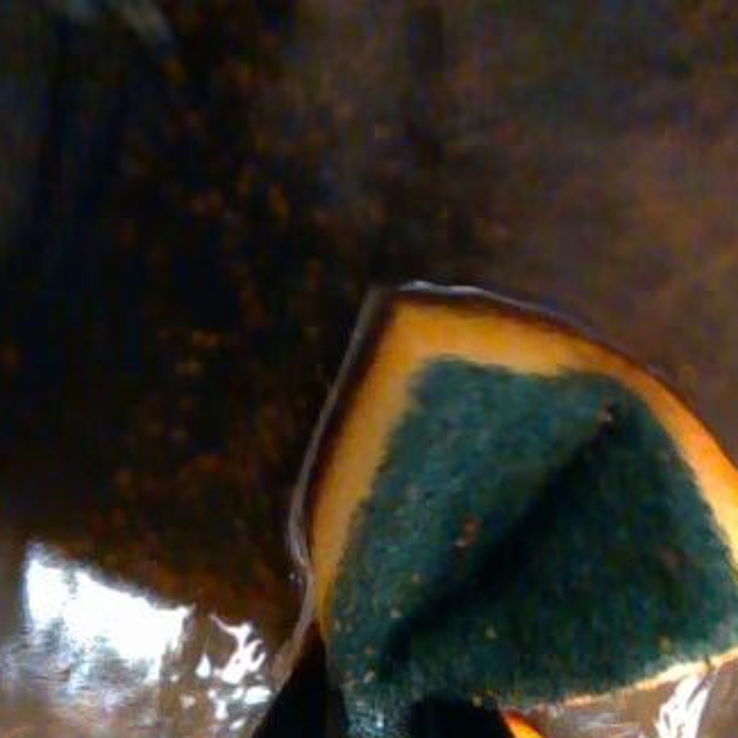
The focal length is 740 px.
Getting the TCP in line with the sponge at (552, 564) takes 1.9 cm right and 2.3 cm up.
